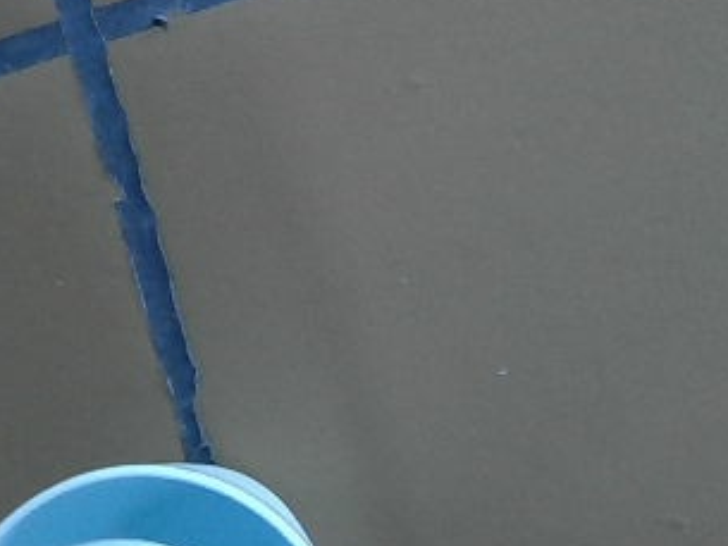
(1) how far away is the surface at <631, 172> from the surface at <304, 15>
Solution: I'd say 9.3 cm.
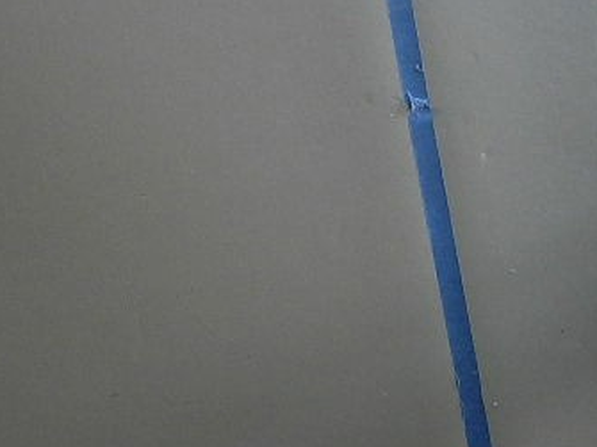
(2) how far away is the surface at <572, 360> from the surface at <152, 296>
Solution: I'd say 18.0 cm.
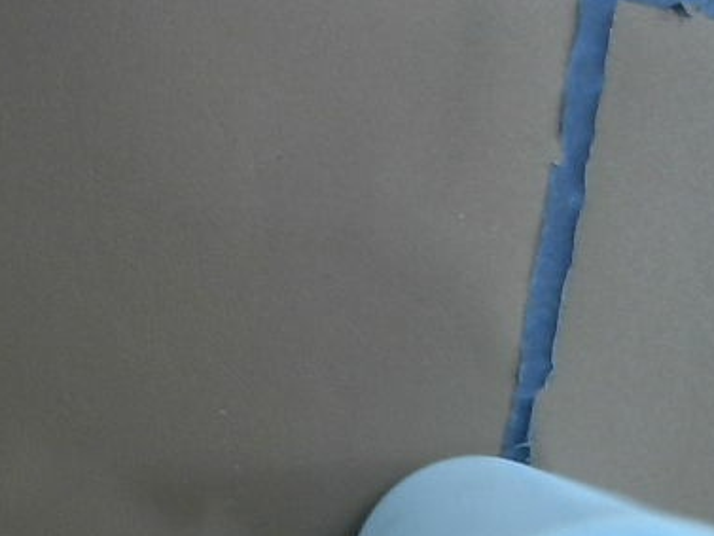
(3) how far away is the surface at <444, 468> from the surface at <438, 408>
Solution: I'd say 1.4 cm.
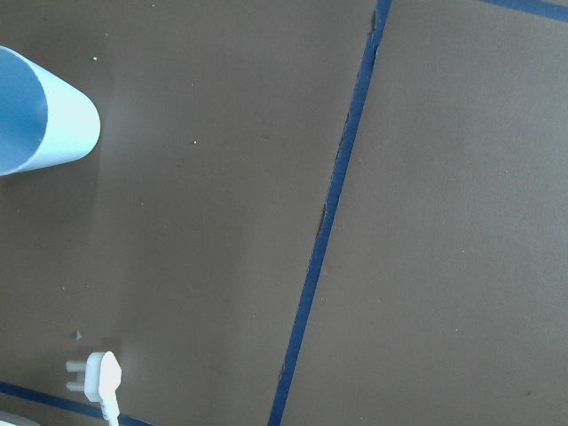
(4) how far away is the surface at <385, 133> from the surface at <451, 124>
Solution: I'd say 4.9 cm.
